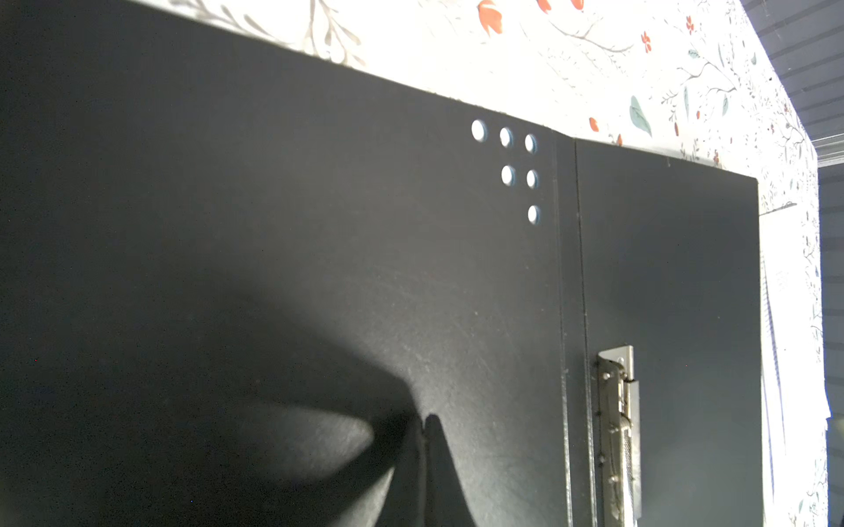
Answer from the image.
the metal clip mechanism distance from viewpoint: 14.5 centimeters.
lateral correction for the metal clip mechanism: Right.
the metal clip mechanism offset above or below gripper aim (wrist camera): Down 5.7 centimeters.
